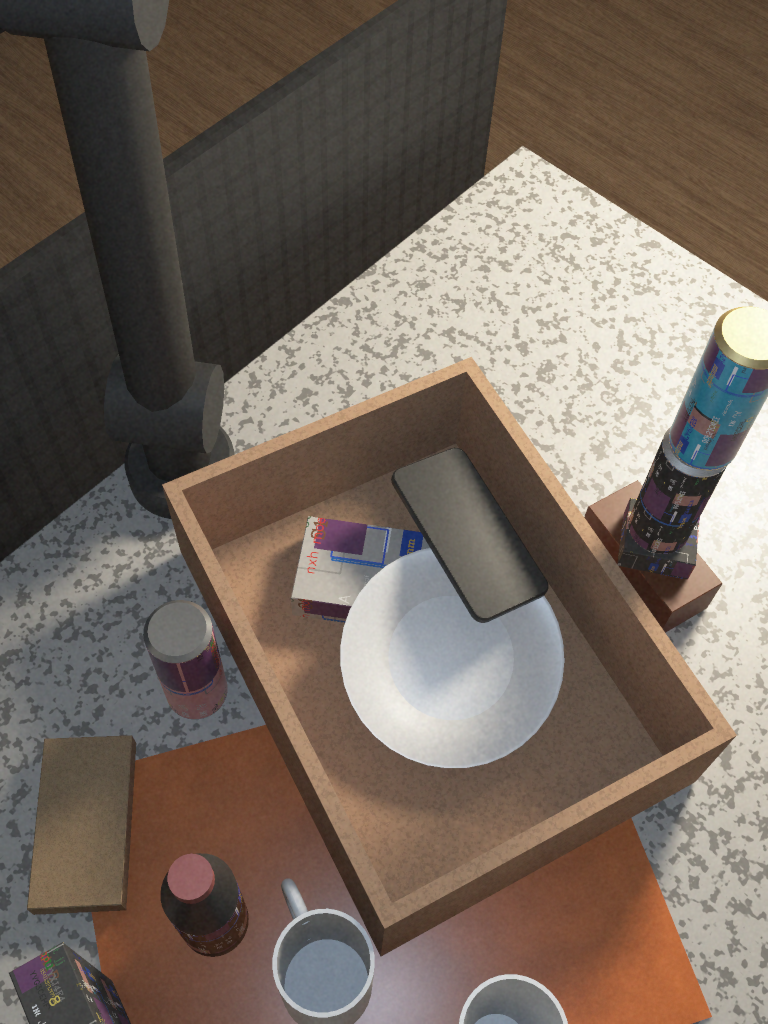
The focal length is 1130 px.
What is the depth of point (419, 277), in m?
1.233
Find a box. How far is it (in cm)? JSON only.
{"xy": [83, 825], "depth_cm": 90.4}
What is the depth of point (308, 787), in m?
0.860
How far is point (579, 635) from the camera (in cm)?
101.9
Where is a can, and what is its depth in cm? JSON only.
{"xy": [670, 501], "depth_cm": 90.1}
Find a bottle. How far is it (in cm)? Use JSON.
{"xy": [205, 904], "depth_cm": 77.0}
